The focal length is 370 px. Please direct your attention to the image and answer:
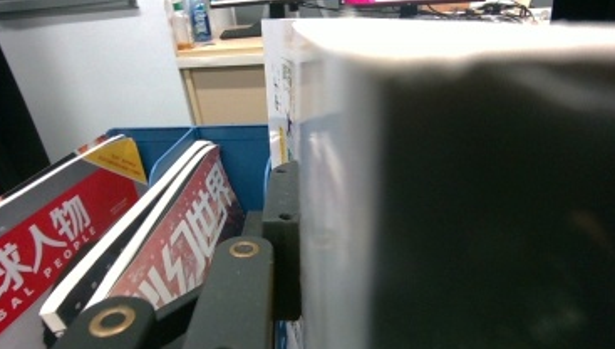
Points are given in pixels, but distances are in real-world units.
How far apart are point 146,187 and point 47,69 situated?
1548 millimetres

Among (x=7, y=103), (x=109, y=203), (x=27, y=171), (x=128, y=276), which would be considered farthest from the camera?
(x=27, y=171)

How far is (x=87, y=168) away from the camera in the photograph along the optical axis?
291 mm

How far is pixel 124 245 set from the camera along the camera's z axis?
207mm

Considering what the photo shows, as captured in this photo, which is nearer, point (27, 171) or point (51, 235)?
point (51, 235)

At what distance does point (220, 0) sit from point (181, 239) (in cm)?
169.8

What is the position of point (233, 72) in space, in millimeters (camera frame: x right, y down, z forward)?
(-293, -402, 1429)

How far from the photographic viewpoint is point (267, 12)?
6.184 ft

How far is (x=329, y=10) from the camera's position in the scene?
1725mm

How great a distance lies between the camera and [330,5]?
1.724 metres

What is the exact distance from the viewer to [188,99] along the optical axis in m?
1.503

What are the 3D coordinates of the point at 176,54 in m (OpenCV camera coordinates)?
(-0.515, -0.472, 1.412)

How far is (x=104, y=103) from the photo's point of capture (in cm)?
154.6

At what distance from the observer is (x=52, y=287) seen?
0.818 feet

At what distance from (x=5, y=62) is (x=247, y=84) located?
2.813 feet

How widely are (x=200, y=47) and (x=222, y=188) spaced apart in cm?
131.1

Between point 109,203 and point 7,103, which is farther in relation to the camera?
point 7,103
